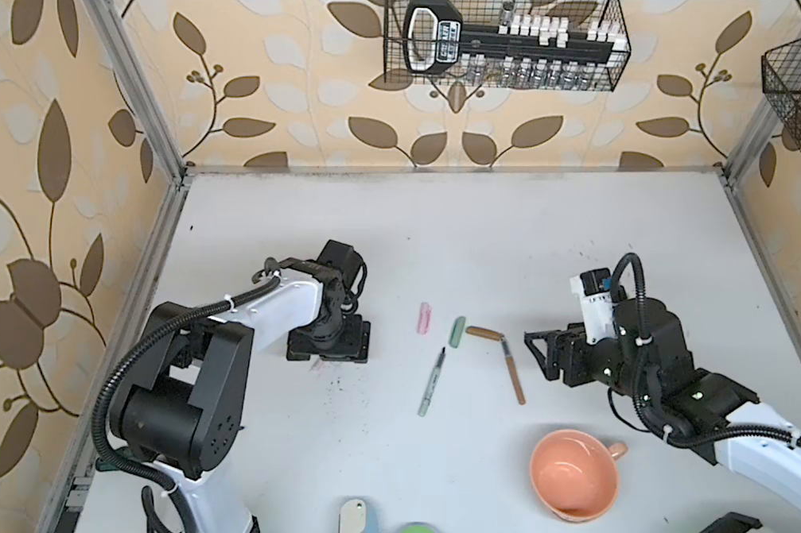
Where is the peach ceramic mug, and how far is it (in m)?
(573, 473), 0.835 m
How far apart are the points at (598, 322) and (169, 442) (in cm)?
50.2
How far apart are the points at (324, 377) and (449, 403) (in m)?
0.203
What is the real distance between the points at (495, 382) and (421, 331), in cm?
14.7
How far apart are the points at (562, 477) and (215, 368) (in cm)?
55.7
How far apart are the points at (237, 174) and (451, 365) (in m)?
0.614
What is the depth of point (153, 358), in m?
0.503
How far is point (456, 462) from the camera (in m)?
0.852
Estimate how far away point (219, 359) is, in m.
0.531
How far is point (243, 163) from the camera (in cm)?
126.0
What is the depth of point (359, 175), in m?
1.219
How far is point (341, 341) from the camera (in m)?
0.851
